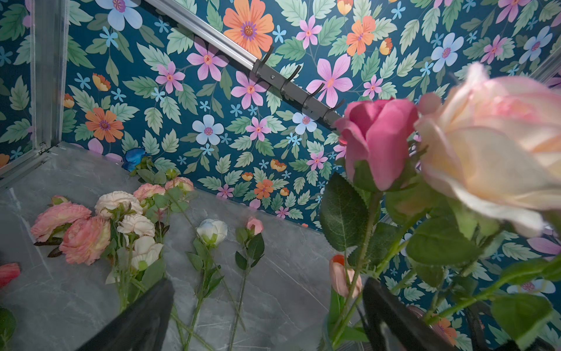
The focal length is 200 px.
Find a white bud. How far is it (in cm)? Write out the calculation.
Pixel: (212, 231)
Endpoints: (203, 221), (223, 240)
Apparent size = √((223 − 203)² + (240 − 221)²) = 28 px
Actual size ≈ 6.6 cm
Distance = focal length × actual size ÷ apparent size = 200 × 6.6 ÷ 28 = 47.1 cm
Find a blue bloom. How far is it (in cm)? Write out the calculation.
Pixel: (133, 157)
Endpoints: (125, 169), (140, 147)
Apparent size = √((140 − 125)² + (169 − 147)²) = 27 px
Actual size ≈ 6.6 cm
Distance = focal length × actual size ÷ apparent size = 200 × 6.6 ÷ 27 = 48.9 cm
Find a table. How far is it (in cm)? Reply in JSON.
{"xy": [289, 273], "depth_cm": 57.5}
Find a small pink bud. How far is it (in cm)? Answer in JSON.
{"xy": [254, 226], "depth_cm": 57.8}
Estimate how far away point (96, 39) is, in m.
0.43
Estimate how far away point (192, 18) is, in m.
0.42
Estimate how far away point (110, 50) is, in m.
0.44
